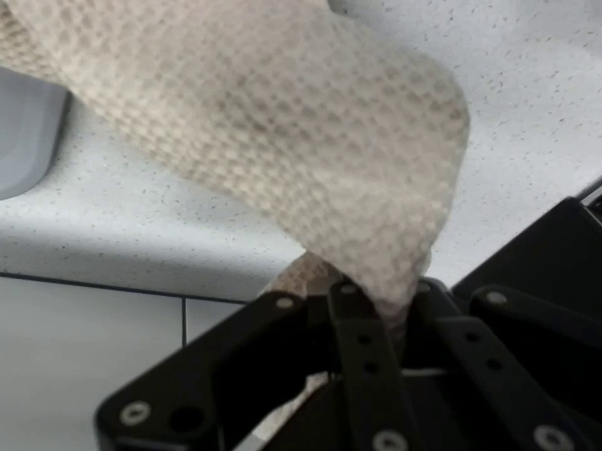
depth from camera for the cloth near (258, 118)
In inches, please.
It's about 4.8in away.

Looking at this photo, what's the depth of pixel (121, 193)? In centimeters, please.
Around 33.3cm.

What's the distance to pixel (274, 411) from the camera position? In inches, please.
Approximately 4.6in.

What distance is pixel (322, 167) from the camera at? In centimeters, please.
It's about 12.4cm away.

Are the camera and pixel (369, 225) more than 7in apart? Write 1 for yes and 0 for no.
0

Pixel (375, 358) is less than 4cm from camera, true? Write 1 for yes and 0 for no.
0

